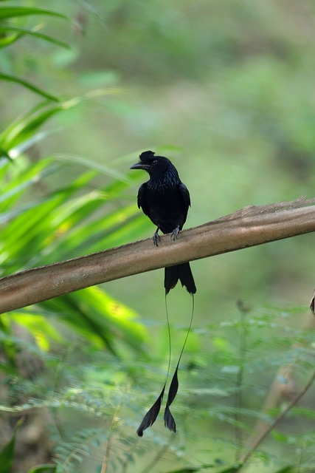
Let's figure out how wide the black bird is. 0.10 m
What distance separates the black bird from the camera? 2.20 m
